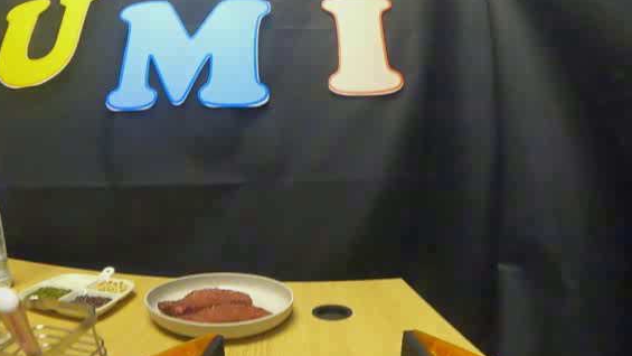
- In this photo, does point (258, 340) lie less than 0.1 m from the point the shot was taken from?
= No.
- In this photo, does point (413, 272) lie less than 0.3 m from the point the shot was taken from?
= No.
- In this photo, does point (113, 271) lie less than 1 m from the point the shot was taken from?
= Yes.
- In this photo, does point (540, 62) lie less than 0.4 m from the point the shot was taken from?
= No.
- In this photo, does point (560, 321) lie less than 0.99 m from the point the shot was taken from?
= Yes.
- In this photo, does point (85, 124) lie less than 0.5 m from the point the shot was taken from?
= No.
